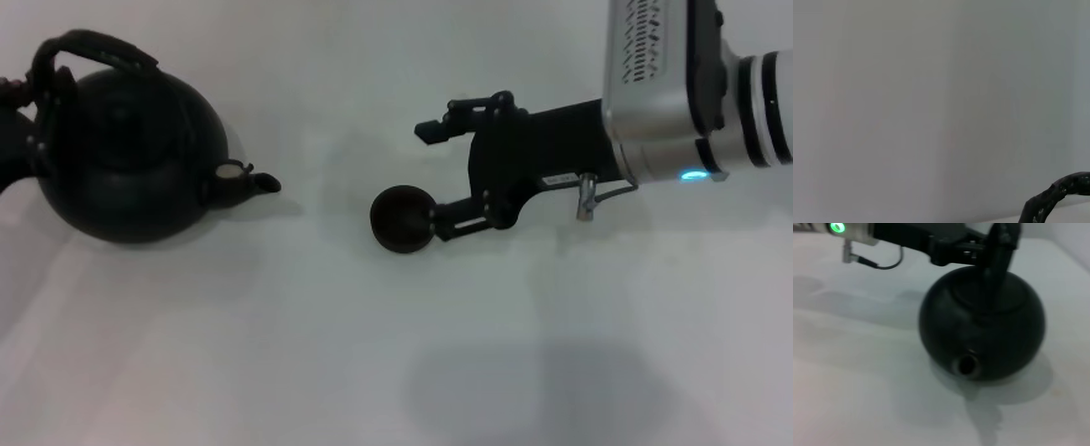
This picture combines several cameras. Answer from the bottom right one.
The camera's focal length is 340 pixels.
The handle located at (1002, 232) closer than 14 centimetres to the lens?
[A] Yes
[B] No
[B]
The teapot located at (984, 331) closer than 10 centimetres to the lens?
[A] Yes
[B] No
[B]
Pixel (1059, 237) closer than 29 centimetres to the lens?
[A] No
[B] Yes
[A]
